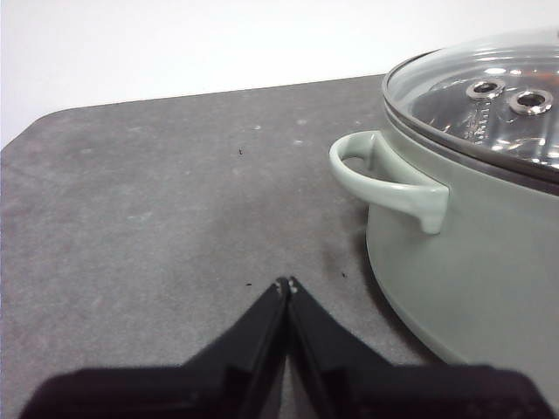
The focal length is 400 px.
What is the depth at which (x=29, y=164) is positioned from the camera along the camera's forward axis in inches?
20.86

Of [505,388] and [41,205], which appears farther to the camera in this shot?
[41,205]

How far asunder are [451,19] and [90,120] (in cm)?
65.7

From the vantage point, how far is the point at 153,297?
0.996 ft

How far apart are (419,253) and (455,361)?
0.059 meters

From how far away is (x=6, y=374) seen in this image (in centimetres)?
25.5

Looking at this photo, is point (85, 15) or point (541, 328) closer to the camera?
point (541, 328)

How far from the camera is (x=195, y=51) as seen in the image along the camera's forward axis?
70.3cm

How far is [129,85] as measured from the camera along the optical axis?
72.2 centimetres

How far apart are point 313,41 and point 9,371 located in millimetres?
654

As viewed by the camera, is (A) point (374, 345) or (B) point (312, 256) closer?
(A) point (374, 345)

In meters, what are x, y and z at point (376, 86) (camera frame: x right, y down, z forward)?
(0.158, -0.214, 0.691)

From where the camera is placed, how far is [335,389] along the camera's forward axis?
62mm

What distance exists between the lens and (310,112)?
24.16 inches

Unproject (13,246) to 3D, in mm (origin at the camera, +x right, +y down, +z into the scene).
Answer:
(-255, 34, 373)

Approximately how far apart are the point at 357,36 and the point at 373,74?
0.077 meters

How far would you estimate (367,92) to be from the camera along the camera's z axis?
26.31 inches

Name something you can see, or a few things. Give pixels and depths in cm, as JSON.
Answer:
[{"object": "lid", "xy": [490, 96], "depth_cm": 25.3}]
